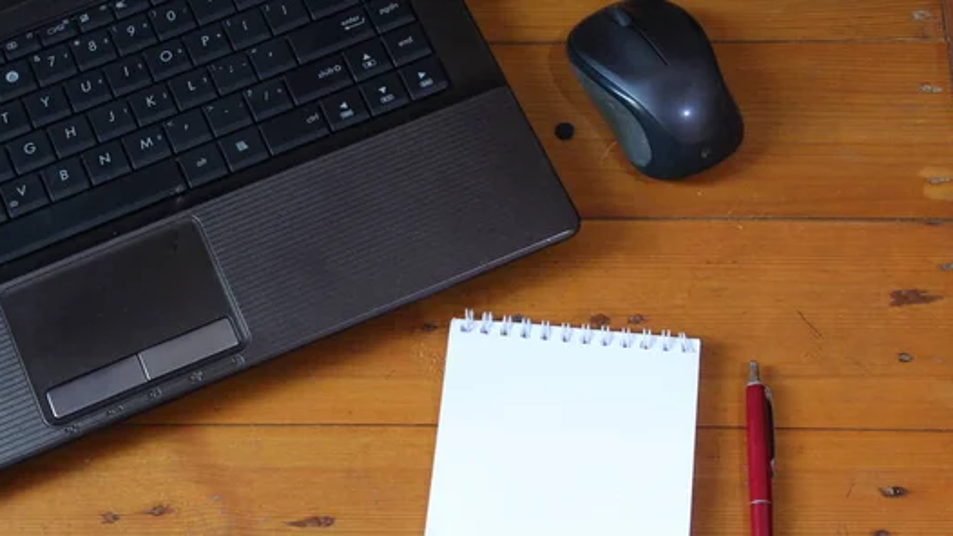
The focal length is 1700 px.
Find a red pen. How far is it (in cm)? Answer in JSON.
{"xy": [763, 507], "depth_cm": 70.9}
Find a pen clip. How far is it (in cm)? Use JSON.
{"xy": [770, 430], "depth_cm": 72.5}
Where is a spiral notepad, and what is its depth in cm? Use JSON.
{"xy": [560, 502], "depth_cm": 71.5}
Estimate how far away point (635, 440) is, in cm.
72.4
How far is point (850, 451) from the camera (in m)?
0.729
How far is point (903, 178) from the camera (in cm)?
77.2
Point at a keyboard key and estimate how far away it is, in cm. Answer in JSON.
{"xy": [78, 214], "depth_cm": 72.7}
